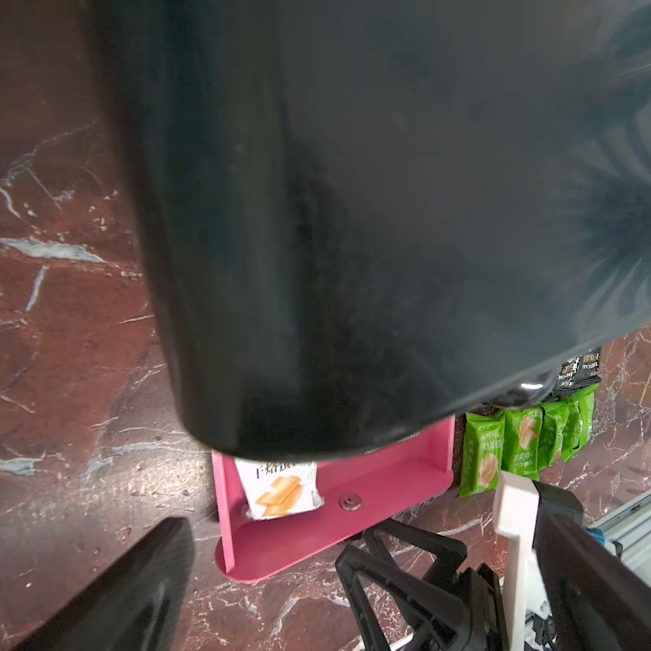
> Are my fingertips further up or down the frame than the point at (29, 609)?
up
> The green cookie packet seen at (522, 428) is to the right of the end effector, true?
yes
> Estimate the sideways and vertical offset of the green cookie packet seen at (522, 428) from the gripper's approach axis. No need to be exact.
16 cm right / 16 cm down
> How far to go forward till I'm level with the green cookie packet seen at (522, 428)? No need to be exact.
22 cm
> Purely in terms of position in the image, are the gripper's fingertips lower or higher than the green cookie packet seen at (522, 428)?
lower
